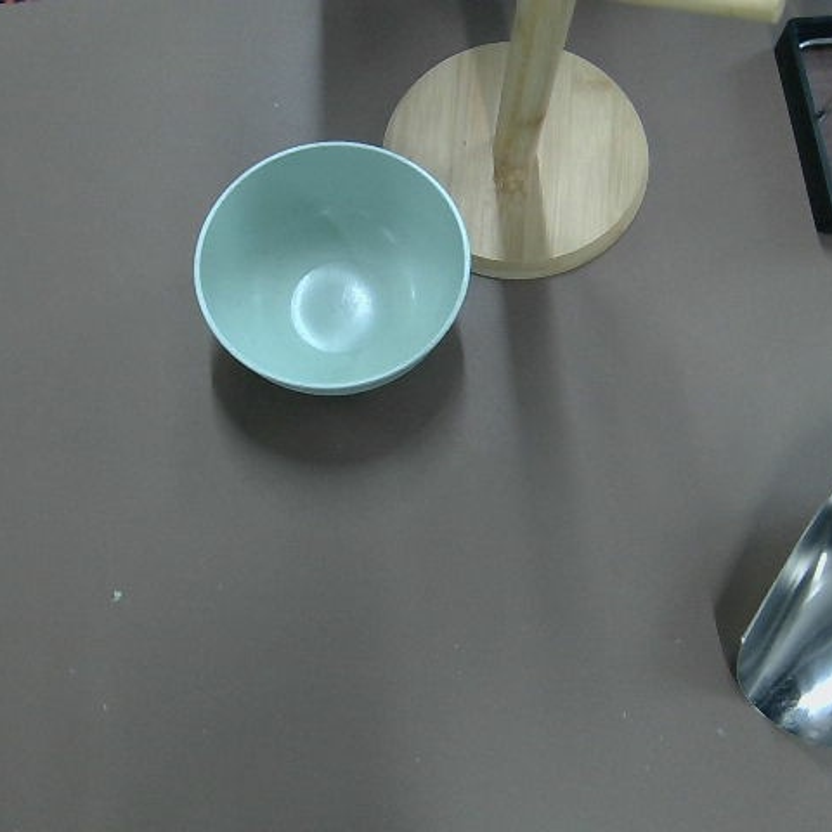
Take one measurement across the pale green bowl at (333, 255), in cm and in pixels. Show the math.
Real size ≈ 13.0 cm
Edges: (240, 175), (422, 356)
Size in the image = √((422 − 240)² + (356 − 175)²) = 257 px
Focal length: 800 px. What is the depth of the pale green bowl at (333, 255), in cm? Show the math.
Depth = focal length × real size ÷ size in the image = 800 × 13.0 ÷ 257 = 40.5 cm
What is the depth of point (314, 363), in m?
0.417
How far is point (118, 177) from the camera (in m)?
0.473
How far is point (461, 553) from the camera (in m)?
0.399
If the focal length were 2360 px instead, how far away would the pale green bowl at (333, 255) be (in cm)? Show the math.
Depth = focal length × real size ÷ size in the image = 2360 × 13.0 ÷ 257 = 119.4 cm
